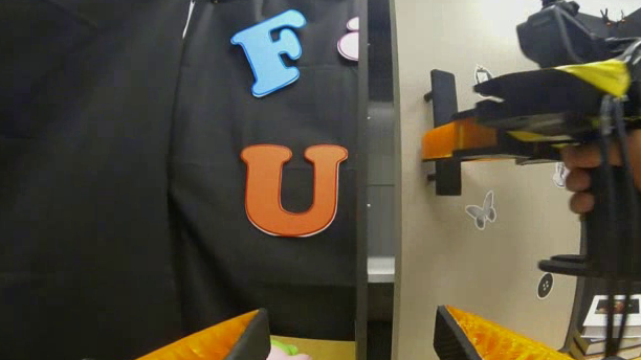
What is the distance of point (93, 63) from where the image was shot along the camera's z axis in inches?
25.99

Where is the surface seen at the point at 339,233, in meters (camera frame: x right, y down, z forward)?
(0.049, 0.161, 0.865)

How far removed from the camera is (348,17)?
999 millimetres

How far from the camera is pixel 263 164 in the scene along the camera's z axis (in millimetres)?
932

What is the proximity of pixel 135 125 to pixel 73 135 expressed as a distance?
0.193 metres

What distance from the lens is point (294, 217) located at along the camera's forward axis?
89.6 cm

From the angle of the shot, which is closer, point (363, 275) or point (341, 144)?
point (363, 275)

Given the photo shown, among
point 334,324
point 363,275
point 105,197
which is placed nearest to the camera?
point 363,275

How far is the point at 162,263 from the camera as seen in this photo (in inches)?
34.04

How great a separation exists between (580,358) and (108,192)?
1.133 metres

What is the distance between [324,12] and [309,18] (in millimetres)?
58

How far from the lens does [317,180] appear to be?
0.899m

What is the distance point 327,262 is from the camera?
0.864 meters

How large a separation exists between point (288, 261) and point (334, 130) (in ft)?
1.408

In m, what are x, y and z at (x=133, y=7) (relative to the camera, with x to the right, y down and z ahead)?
(-0.555, -0.538, 0.731)

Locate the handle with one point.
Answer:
(445,94)

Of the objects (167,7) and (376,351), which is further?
(167,7)

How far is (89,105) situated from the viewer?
0.670m
